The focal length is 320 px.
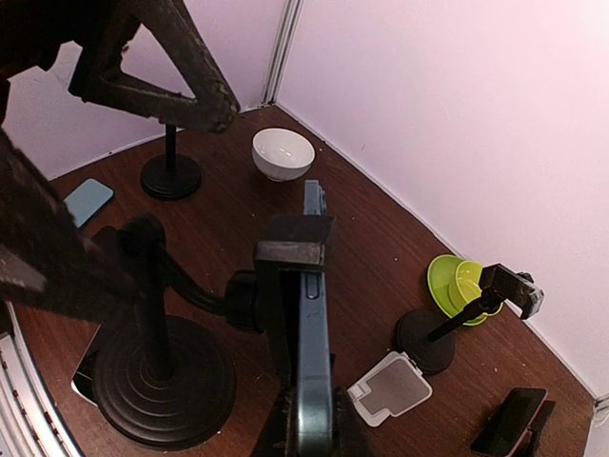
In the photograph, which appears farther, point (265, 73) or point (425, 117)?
point (265, 73)

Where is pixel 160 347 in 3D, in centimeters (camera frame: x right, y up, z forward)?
(-9.0, -7.3, 17.3)

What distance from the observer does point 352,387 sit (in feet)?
1.264

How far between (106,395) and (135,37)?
0.575 meters

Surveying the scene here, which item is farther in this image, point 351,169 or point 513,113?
point 351,169

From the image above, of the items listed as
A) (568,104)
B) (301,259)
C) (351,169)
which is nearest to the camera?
(301,259)

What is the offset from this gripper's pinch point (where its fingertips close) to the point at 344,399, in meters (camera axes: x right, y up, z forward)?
(0.008, 0.007, -0.012)

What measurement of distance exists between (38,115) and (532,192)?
909 mm

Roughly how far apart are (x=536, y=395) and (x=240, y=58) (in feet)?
2.939

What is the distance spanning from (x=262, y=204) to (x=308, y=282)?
19.04 inches

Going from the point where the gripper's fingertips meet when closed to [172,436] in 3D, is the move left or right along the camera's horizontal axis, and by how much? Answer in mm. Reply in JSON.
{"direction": "left", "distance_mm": 91}

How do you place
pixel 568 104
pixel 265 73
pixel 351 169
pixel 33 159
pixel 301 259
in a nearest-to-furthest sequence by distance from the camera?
1. pixel 301 259
2. pixel 568 104
3. pixel 33 159
4. pixel 351 169
5. pixel 265 73

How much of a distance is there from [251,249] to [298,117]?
44.1 cm

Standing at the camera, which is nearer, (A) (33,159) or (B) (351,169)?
(A) (33,159)

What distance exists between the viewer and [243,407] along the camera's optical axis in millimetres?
344

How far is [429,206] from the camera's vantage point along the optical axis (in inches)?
26.07

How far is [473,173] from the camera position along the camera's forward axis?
0.566 metres

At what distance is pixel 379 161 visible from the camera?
0.705m

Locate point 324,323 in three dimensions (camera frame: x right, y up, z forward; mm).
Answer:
(4, -25, 81)

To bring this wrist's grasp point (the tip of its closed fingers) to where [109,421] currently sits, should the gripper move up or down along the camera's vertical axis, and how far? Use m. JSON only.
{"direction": "down", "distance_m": 0.078}

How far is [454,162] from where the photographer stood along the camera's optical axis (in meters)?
0.586

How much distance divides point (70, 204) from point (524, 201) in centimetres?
80.3

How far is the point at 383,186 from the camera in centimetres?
70.5

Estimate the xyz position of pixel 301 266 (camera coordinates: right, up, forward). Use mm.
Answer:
(-2, -12, 98)

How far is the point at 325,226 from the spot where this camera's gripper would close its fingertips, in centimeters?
5.7

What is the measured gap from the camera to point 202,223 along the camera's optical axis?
504 mm

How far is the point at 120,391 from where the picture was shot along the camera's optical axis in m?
0.179
